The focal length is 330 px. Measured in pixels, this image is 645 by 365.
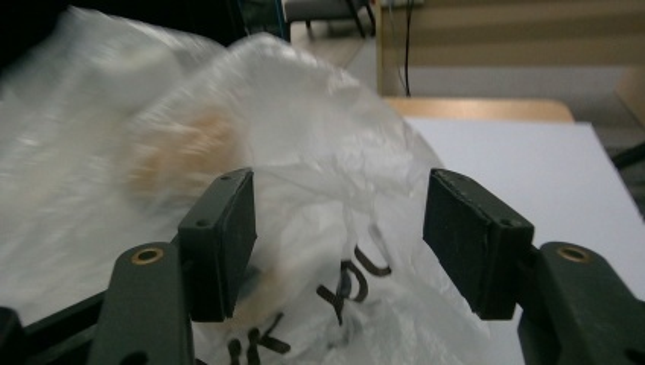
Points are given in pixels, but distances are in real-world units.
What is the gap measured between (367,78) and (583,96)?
124.1 centimetres

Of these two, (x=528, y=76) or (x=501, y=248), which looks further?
(x=528, y=76)

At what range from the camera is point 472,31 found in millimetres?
1306

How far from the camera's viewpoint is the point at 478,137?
0.35 metres

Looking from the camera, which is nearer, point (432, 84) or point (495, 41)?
point (495, 41)

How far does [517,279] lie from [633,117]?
2.01 m

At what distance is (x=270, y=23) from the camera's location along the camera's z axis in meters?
1.82

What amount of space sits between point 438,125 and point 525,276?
33.0 cm

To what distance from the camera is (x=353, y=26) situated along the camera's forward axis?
3.52m

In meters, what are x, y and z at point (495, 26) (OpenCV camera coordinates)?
(0.672, -0.603, 1.273)

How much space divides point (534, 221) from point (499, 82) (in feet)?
6.77

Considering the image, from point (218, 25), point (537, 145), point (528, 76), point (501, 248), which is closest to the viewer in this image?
point (501, 248)

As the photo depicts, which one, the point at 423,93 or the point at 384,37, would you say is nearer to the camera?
the point at 384,37

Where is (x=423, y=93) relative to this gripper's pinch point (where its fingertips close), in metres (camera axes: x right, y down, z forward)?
(0.613, -0.548, 1.905)

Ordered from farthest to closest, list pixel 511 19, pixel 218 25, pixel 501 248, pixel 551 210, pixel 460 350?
pixel 218 25 > pixel 511 19 > pixel 551 210 > pixel 460 350 > pixel 501 248

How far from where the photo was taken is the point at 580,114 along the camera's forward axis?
158.9 cm

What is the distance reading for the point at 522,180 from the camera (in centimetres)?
28.6

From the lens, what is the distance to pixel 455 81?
2094mm

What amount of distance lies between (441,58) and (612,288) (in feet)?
4.99

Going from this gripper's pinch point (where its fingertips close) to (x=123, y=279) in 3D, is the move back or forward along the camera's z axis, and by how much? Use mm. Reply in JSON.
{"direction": "back", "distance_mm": 51}

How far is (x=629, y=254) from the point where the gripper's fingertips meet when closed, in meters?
0.22

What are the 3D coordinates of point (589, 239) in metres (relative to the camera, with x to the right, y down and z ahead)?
(0.187, 0.040, 0.229)

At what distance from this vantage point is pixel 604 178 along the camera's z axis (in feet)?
0.90

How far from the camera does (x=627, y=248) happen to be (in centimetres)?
22.0

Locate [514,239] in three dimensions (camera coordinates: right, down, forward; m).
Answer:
(0.042, 0.013, 0.072)

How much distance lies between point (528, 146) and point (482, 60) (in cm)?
122.7

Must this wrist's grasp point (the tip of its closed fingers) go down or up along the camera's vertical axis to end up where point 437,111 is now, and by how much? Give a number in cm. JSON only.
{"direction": "up", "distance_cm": 10.0}
